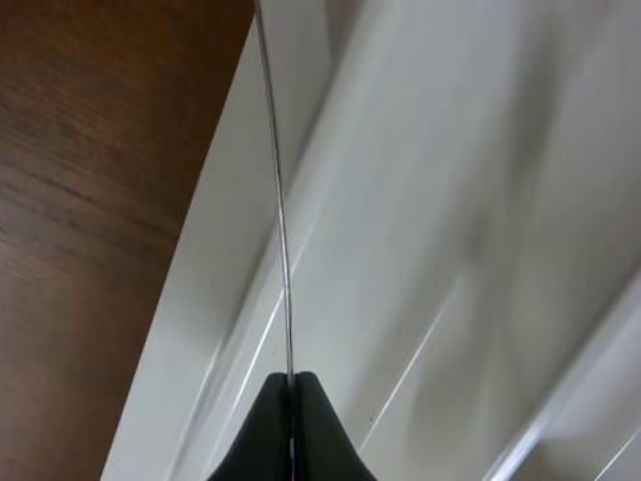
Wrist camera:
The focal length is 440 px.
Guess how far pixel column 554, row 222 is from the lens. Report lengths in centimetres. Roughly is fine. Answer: 14
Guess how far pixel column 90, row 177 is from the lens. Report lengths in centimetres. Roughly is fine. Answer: 14
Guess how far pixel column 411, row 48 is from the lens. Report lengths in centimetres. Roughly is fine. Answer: 13
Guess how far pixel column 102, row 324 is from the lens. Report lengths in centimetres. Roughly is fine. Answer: 16
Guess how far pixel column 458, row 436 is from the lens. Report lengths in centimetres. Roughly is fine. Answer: 16
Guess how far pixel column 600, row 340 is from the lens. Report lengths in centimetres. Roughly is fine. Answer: 15
